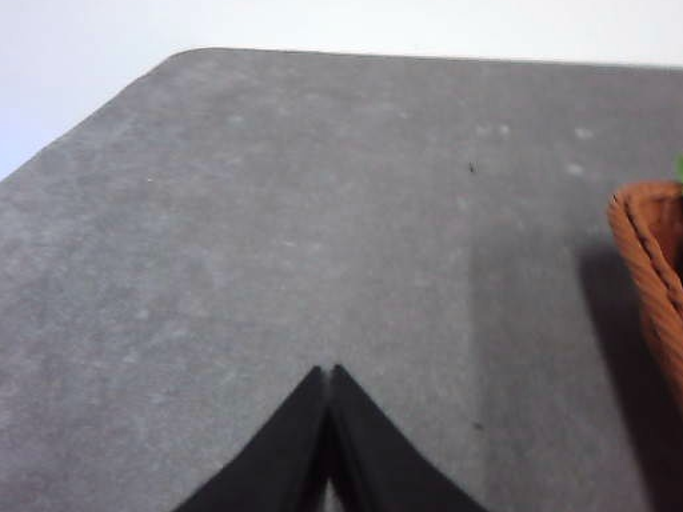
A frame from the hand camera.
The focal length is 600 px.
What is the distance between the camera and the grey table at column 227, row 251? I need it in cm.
Its depth is about 38.0 cm.
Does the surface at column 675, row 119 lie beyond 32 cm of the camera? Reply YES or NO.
YES.
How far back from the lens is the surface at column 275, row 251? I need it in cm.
Roughly 38.0 cm from the viewpoint.
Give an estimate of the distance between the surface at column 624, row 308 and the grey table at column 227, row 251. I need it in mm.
It's about 233 mm.
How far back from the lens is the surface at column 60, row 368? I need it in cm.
It's about 29.6 cm away.
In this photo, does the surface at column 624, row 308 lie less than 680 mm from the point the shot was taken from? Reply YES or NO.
YES.
